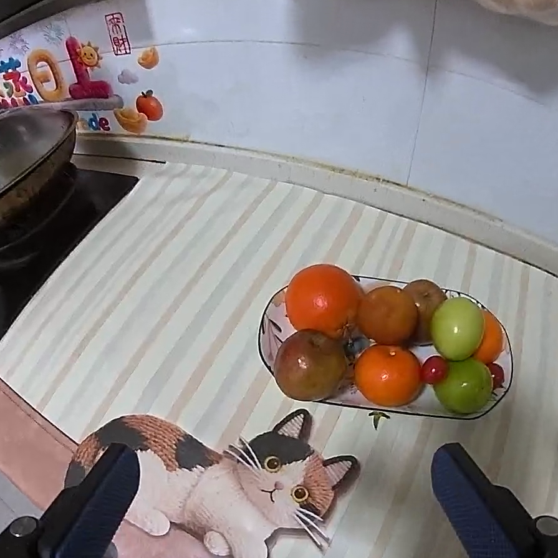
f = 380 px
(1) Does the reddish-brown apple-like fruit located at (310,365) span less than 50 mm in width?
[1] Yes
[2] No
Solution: 2
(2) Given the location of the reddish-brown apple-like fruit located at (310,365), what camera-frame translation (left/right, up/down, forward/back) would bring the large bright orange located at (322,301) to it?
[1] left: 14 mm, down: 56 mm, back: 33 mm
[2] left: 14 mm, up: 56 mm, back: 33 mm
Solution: 1
